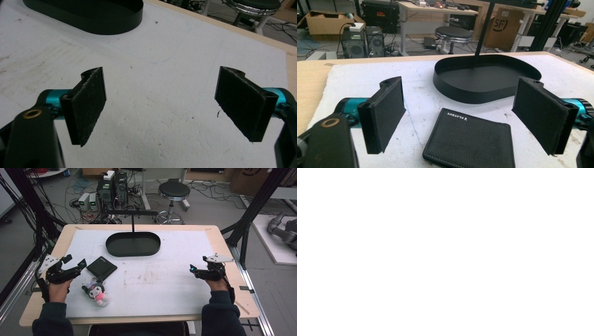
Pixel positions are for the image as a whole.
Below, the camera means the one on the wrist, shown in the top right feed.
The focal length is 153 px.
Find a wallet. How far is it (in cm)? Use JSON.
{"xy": [470, 142], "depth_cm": 20.6}
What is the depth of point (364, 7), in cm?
227.4
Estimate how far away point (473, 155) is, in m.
0.191
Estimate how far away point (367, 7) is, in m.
2.283
